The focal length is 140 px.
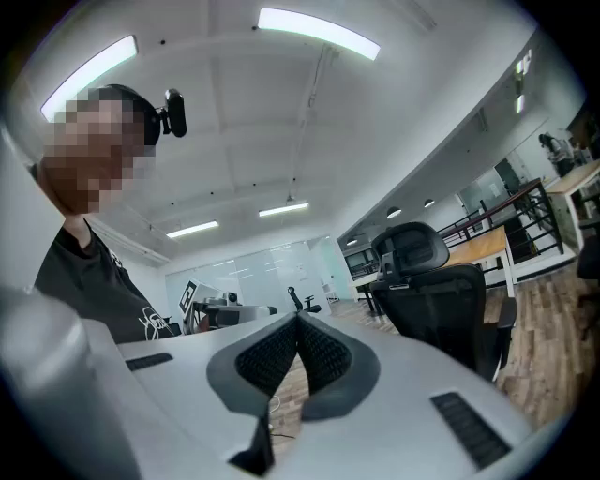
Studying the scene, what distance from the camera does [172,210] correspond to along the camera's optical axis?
2815mm

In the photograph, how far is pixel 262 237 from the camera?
4161mm

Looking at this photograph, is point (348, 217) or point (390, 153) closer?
point (390, 153)

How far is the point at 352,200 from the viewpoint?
3.594 metres

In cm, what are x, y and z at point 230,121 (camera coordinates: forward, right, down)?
(179.9, -116.7, -200.1)

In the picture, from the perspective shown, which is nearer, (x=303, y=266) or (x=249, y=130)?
(x=249, y=130)

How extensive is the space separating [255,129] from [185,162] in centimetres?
148.6

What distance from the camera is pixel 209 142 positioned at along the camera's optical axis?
195.6cm

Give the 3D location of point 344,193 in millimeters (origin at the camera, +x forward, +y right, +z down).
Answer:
(3897, 1288, -1386)

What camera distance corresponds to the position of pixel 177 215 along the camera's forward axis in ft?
9.821

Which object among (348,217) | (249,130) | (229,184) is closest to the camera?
(249,130)

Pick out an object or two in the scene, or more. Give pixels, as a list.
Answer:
- chair (450, 301)

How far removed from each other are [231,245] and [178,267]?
1.757 m

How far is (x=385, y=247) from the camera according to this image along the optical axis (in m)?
0.521

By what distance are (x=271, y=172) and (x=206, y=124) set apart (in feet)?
5.470

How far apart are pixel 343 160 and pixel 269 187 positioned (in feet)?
6.600

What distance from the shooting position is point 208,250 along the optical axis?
372.8 centimetres

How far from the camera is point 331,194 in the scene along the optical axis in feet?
14.278
